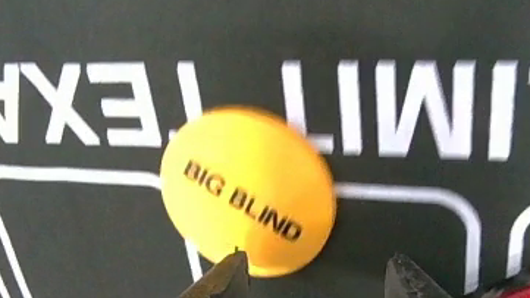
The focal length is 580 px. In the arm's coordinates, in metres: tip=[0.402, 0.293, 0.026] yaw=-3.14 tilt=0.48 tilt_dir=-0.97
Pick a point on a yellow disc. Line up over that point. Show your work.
Yellow disc: pixel (247, 182)
Where the gripper would land: (318, 261)
Offset right in the image ≈ -0.018 m
Offset up in the image ≈ 0.021 m
Image right, in the arm's axes = (cos(yaw), sin(yaw)) = (cos(-3.14), sin(-3.14)) = (-1.000, -0.002)
Image up, in the arm's axes = (-sin(yaw), cos(yaw)) = (0.002, -1.000)
Move = offset right × image right + offset up × image up = -0.018 × (-1.000, -0.002) + 0.021 × (0.002, -1.000) = (0.018, -0.021) m
New position = tip + move = (0.402, 0.293) + (0.018, -0.021) = (0.420, 0.272) m
Distance to move = √(0.018² + (-0.021)²) = 0.028 m
Lined up to begin with (within 0.02 m)? 0.028 ≥ 0.02, so no
